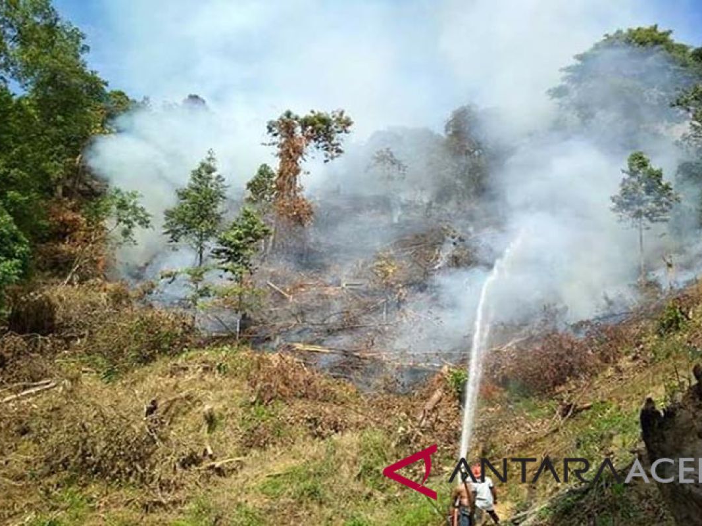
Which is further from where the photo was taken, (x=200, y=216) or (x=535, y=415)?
(x=200, y=216)

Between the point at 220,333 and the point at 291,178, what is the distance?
6900 millimetres

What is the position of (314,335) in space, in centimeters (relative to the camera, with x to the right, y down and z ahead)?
(-85, 172, 1533)

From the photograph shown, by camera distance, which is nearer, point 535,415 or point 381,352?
point 535,415

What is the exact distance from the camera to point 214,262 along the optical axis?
1926 cm

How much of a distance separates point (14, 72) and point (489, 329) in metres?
13.0

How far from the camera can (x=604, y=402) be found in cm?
1038

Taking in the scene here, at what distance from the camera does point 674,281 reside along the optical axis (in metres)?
17.8

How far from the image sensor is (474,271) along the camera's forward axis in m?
19.0

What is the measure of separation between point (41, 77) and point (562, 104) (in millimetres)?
22297

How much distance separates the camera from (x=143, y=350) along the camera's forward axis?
14419 mm

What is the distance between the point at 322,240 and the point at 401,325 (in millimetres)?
9102

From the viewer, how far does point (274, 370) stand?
41.0ft

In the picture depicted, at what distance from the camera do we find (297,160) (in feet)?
69.7

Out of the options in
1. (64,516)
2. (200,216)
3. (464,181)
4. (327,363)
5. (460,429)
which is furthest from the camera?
(464,181)

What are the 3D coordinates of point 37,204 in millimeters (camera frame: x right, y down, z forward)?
(-8236, -1528, 17176)

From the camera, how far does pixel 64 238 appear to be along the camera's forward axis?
21609 mm

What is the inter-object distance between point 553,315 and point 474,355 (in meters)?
2.73

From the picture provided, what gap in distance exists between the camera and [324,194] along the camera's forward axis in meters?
30.1

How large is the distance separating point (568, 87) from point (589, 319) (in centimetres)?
1770

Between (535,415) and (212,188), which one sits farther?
(212,188)

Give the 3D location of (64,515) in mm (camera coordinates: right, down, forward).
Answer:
(-3764, 3312, 8581)

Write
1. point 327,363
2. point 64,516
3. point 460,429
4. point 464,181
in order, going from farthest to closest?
point 464,181 → point 327,363 → point 460,429 → point 64,516
